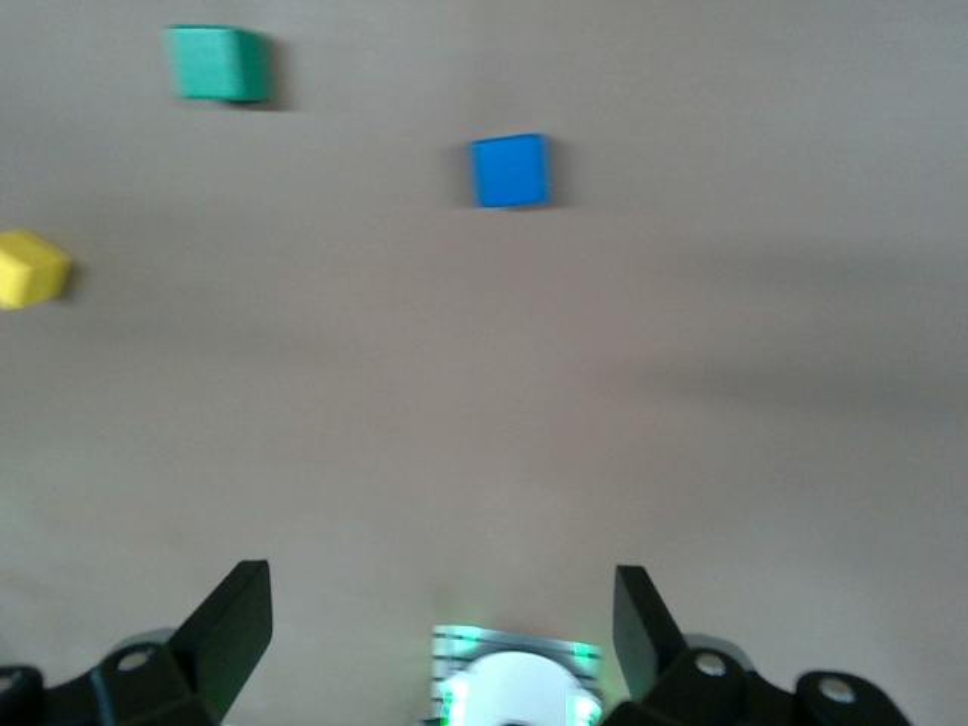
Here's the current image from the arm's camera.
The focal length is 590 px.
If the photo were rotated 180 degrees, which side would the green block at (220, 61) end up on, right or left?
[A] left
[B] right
B
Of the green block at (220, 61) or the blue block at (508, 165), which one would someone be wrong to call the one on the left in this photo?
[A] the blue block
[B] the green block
A
